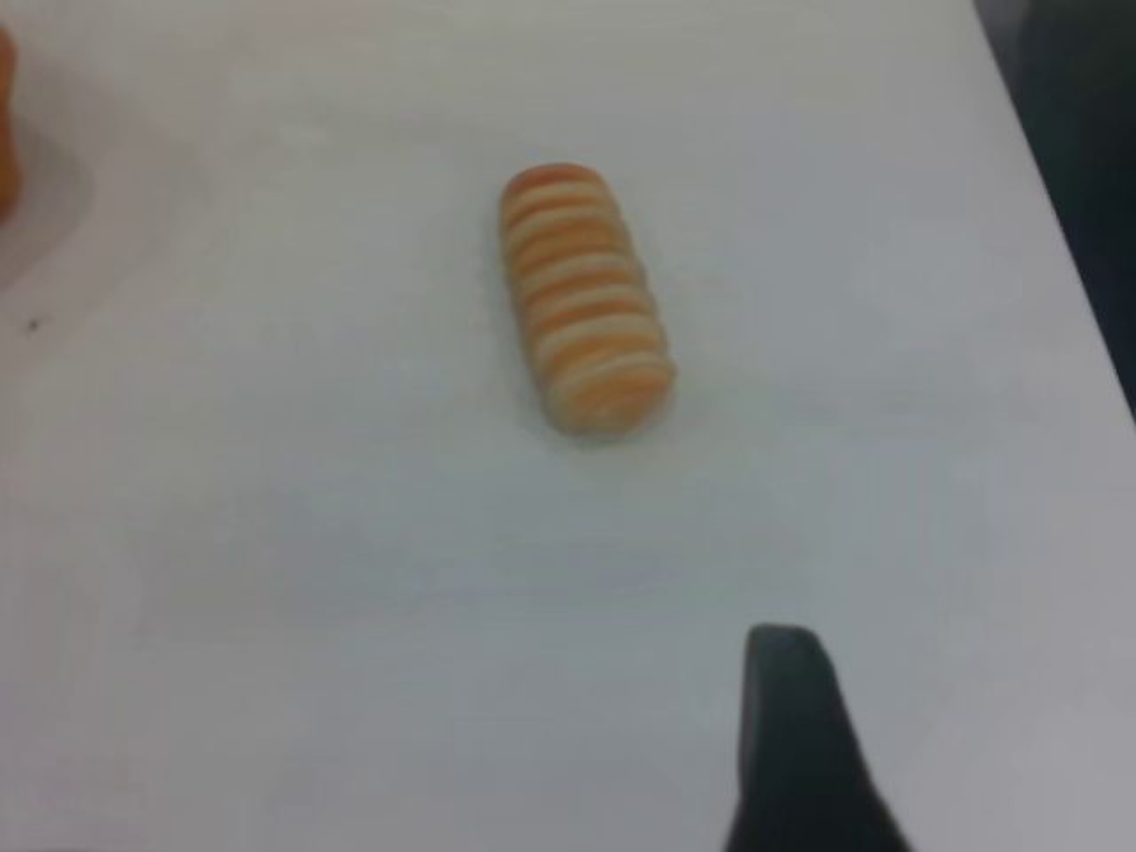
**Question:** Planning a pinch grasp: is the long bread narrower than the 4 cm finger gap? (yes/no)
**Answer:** No.

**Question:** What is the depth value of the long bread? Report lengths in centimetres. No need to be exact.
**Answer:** Approximately 48 cm.

